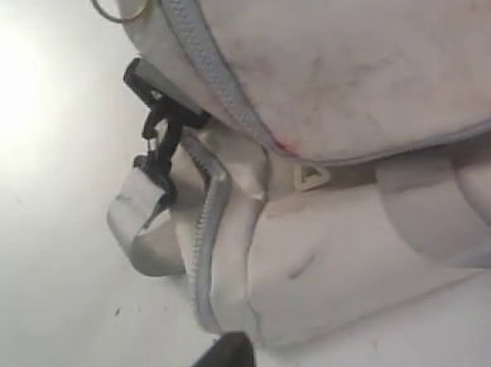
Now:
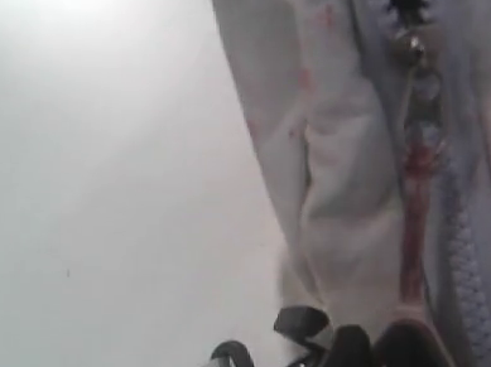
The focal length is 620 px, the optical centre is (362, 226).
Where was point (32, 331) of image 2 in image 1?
out of view
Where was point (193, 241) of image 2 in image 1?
[101, 166]
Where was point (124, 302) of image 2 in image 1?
[58, 210]
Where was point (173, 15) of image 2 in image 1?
[77, 47]
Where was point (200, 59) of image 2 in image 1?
[97, 67]
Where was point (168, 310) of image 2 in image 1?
[88, 207]
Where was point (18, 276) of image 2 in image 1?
out of view
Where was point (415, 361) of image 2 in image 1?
on the gripper
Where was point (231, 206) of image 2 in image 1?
[124, 142]
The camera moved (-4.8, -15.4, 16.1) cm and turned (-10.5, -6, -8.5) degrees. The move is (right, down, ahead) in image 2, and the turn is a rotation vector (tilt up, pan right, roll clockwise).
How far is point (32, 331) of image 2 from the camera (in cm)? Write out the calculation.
Same point in image 1: out of view, so can't triangulate
Depth ≈ 29.3 cm
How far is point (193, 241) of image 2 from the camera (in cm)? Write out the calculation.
Same point in image 1: (101, 166)
Lens distortion: small
With the camera's turn undone = (101, 166) rotated by (10.5, 6, 8.5) degrees = (186, 19)
Parallax in y = 19 − 241 = -222 px
Pixels from centre = 19 − 226 = -207 px
Depth = (focal length × move down − pixels from centre × move ahead) ÷ parallax = (620 × (-15.4) − (-207) × 16.1) ÷ (-222) = (-9548 − (-3332.7)) ÷ (-222) = -6215.3 ÷ (-222) = 28.0 cm
